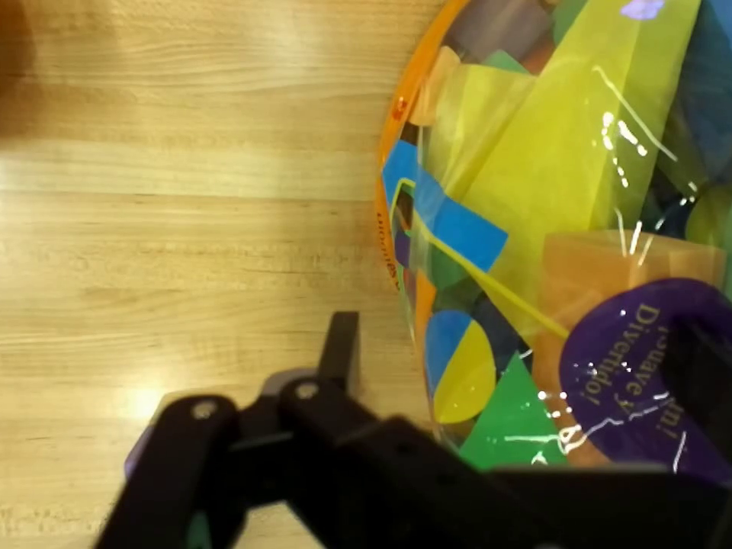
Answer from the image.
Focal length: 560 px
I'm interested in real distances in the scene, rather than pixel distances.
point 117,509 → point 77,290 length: 10 inches
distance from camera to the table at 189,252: 12 inches
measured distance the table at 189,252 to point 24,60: 5 inches
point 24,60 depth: 11 inches
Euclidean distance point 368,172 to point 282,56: 3 inches
